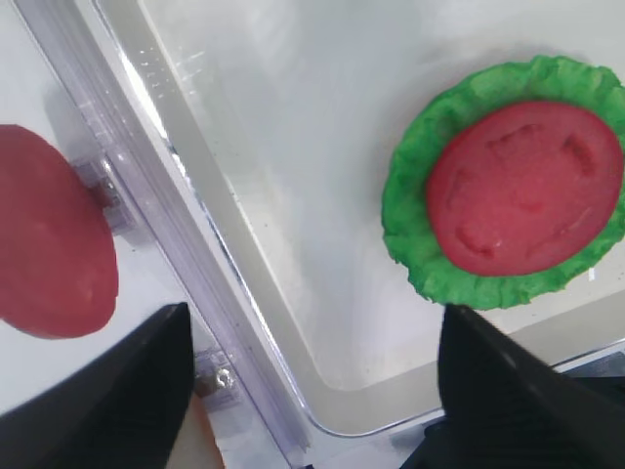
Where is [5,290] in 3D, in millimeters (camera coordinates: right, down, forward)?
(-88, 22, 138)

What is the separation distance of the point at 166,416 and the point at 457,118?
0.153m

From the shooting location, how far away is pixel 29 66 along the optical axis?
0.192m

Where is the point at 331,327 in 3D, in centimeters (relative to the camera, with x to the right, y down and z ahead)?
(1.0, 6.2, 25.6)

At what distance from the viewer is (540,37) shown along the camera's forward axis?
0.208 m

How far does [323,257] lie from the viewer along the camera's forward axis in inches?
9.41

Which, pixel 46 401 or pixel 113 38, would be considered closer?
pixel 46 401

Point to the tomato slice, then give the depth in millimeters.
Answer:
(522, 187), 200 millimeters

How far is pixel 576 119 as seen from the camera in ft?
0.628

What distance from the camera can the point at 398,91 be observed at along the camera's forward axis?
0.210 meters

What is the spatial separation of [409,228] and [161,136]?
115 millimetres

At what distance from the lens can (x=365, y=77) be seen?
8.12 inches

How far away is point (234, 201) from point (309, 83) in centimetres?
6.3

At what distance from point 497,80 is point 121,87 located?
152 millimetres

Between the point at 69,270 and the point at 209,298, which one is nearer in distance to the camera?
the point at 69,270

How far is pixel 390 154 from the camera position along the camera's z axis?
221 millimetres

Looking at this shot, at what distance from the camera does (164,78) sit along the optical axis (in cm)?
19.8

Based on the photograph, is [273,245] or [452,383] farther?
[273,245]
